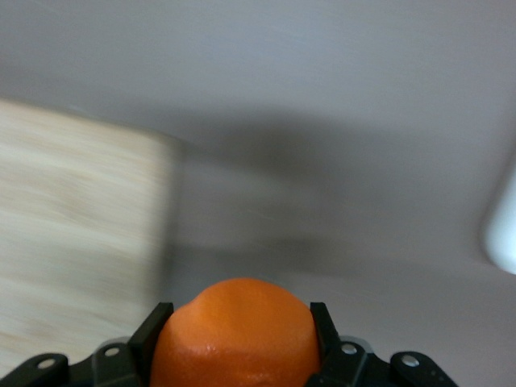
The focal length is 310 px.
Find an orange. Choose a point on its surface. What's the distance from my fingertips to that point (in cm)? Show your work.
Where the fingertips would meet: at (240, 315), depth ≈ 16.4 cm
Orange: at (246, 334), depth ≈ 11.0 cm
Forward = object depth - fingertip depth = 11.0 - 16.4 = -5.4 cm
Right of the fingertips ≈ 0.5 cm
Down from the fingertips ≈ -1.4 cm
Distance = √(forward² + right² + down²) = √((-5.4)² + 0.5² + (-1.4)²) = 5.6 cm
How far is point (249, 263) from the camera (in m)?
0.238
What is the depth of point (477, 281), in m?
0.237
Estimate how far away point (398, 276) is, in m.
0.238
